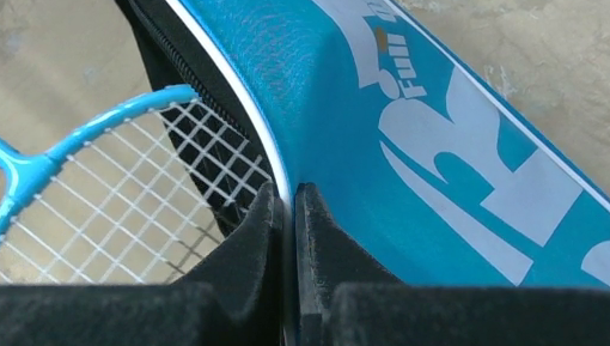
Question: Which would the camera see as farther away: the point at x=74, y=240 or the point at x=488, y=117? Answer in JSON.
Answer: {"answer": "point at x=74, y=240"}

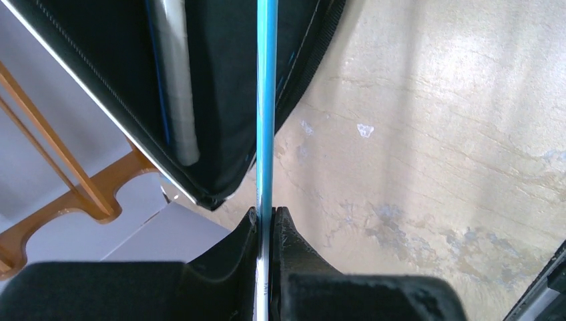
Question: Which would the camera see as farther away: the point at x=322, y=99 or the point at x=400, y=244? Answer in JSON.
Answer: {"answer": "point at x=400, y=244"}

